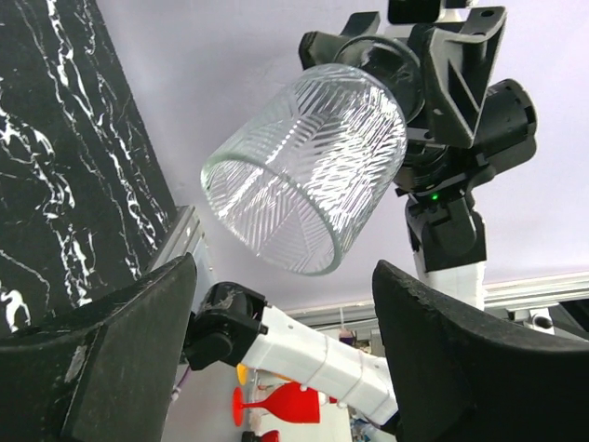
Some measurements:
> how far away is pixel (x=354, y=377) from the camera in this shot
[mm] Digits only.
416
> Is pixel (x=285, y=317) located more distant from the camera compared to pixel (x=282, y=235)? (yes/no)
Yes.
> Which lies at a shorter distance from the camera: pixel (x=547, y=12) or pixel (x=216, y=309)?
pixel (x=216, y=309)
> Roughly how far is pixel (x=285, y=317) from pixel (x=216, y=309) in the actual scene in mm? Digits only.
86
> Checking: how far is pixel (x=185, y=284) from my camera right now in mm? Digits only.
135
